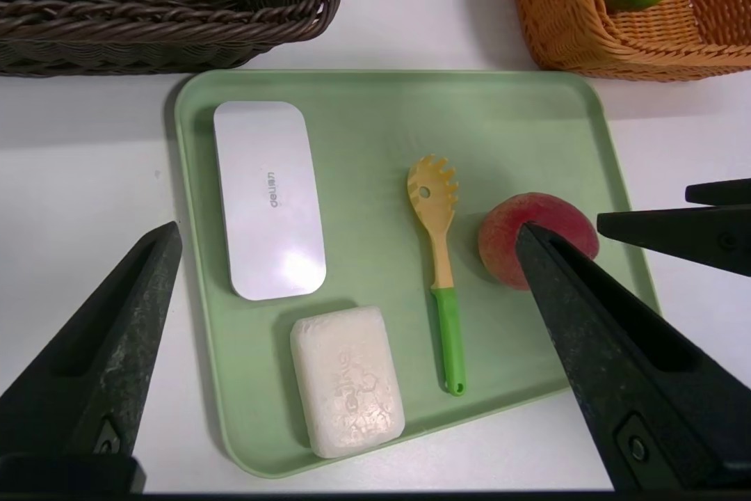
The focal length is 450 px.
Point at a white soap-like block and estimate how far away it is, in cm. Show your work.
Position in the image: (345, 371)
Edge pixels: (333, 312), (361, 450)
Apparent size = √((361 - 333)² + (450 - 312)²) = 141 px
True size ≈ 8.5 cm
Distance from the camera = focal length × true size / apparent size = 450 × 8.5 / 141 = 27.1 cm
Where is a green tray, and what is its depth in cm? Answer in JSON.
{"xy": [515, 124], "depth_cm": 39.3}
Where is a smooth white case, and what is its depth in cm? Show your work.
Position in the image: (265, 157)
Edge pixels: (259, 101), (280, 297)
Apparent size = √((280 - 259)² + (297 - 101)²) = 197 px
True size ≈ 13.0 cm
Distance from the camera = focal length × true size / apparent size = 450 × 13.0 / 197 = 29.7 cm
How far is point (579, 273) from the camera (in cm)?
9.9
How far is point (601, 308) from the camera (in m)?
0.087
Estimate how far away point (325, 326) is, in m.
0.280
